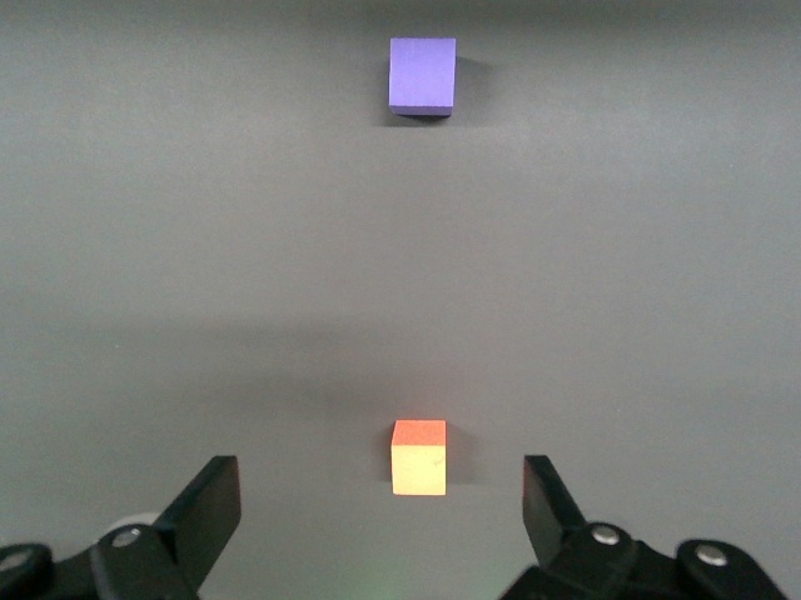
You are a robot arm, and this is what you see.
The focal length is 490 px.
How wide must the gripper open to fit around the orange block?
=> 62 millimeters
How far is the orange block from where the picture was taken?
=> 548 millimeters
